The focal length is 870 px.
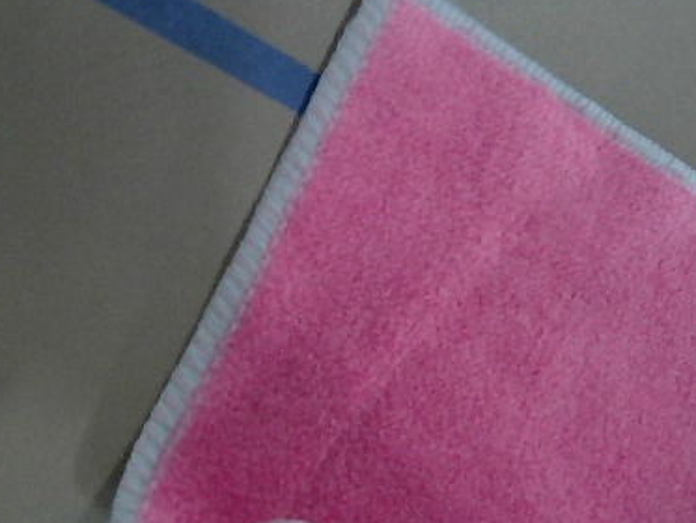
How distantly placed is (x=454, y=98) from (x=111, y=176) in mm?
85

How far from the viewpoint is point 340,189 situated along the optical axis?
20.1 cm

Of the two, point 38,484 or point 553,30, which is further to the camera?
point 553,30

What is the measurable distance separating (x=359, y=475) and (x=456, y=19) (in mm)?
113

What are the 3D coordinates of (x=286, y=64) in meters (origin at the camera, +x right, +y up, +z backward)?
(-0.014, 0.044, -0.192)

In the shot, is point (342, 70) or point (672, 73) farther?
point (672, 73)

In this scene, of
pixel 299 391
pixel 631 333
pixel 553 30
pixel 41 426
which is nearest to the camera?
pixel 41 426

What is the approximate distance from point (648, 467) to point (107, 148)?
0.571 feet

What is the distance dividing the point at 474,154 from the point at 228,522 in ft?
0.343

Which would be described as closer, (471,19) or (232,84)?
(232,84)

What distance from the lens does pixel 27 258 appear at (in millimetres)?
174

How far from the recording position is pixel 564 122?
0.735 ft

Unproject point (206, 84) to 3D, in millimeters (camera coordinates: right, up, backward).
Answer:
(-30, 38, -186)

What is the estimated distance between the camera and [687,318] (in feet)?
0.822

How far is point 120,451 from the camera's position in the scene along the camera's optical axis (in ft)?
0.612

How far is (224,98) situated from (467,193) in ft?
0.213

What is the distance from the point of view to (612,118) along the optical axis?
234 millimetres

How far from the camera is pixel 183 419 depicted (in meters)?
0.191

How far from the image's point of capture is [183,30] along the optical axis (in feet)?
0.597

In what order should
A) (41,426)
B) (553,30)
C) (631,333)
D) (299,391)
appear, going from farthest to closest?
(631,333)
(553,30)
(299,391)
(41,426)

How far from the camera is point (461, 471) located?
0.730 ft

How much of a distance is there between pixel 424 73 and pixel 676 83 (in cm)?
8.3

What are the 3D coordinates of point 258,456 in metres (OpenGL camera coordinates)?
(-0.020, -0.044, -0.199)
